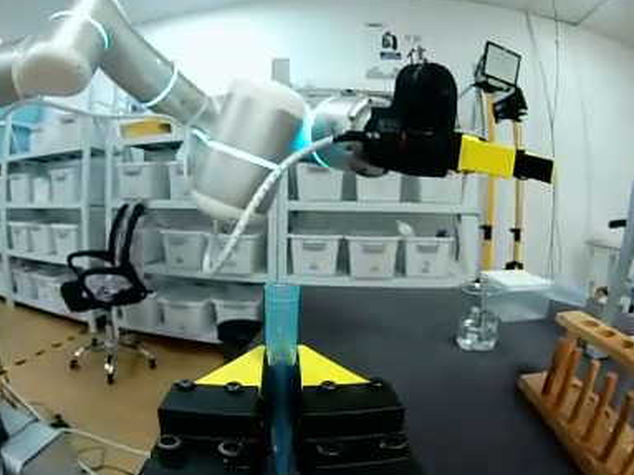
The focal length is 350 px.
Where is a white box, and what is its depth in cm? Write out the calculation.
Pixel: (373, 254)
Edges: (350, 257), (396, 257)
Size in pixels = 396 - 350 = 46 px
Physical size: about 25.4 cm
Distance = focal length * physical size / size in pixels = 350 * 25.4 / 46 = 193.3 cm
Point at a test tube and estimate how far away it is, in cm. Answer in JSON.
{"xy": [278, 336], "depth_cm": 10.8}
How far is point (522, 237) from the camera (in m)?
2.109
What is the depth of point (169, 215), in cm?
248.8
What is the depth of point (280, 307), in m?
0.108
